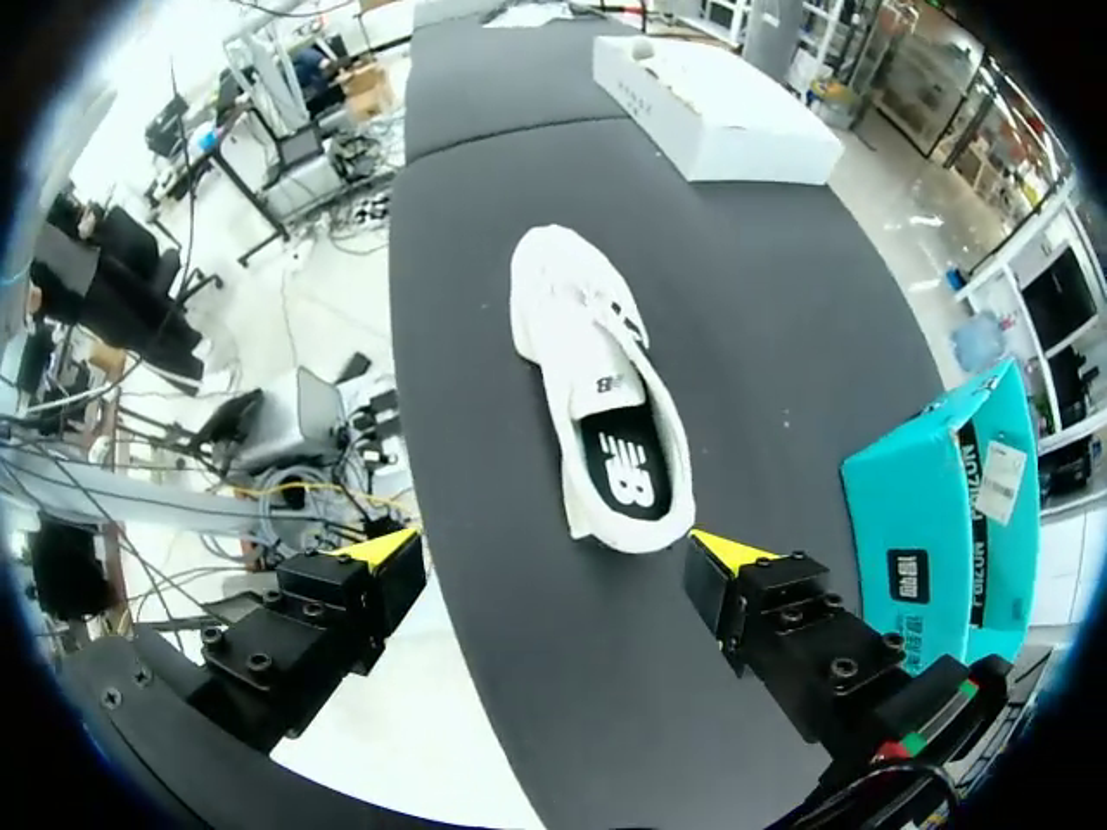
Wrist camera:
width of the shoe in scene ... 7 cm
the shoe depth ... 23 cm
